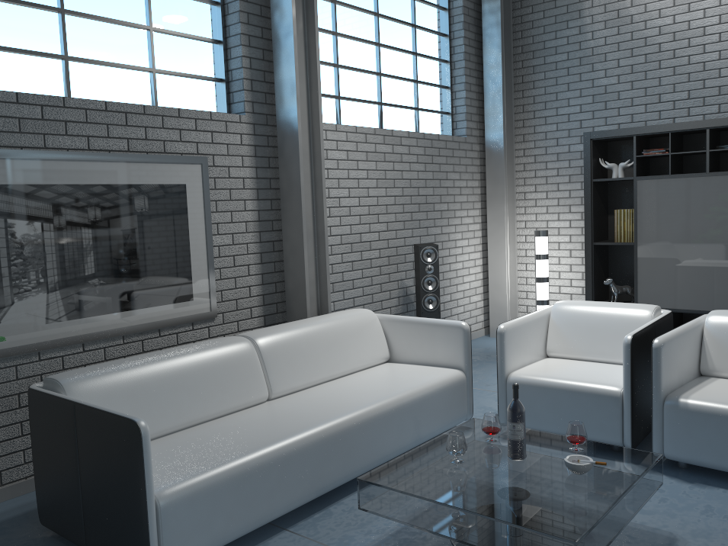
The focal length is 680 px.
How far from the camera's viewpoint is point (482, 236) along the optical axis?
22.6ft

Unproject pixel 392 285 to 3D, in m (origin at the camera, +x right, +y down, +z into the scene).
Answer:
(0.25, 0.11, 5.74)

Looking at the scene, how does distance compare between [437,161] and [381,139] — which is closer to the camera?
[381,139]

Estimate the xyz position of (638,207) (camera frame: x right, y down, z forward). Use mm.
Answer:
(2246, -540, 5533)

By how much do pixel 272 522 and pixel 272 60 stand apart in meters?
3.03

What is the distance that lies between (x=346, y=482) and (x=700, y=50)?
474 cm

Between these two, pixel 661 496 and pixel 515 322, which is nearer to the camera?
pixel 661 496

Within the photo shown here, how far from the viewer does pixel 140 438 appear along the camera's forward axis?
235cm

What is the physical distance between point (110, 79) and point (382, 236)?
2.49 meters

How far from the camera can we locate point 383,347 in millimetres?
4331

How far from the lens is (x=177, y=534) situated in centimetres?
248

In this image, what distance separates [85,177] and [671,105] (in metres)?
4.81

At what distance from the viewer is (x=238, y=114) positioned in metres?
4.48

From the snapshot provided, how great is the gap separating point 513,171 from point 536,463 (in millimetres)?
4422

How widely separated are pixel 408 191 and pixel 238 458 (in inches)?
140

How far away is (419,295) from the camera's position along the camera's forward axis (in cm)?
541

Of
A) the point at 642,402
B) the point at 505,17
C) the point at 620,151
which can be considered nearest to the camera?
the point at 642,402

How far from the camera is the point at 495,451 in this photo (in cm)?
291

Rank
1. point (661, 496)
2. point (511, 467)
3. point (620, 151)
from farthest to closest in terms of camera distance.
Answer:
point (620, 151)
point (661, 496)
point (511, 467)

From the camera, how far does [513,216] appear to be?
6.78m

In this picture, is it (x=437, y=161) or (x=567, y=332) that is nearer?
(x=567, y=332)

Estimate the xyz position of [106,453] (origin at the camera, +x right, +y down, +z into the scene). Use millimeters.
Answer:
(-952, 666, 2501)

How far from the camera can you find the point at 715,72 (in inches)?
220
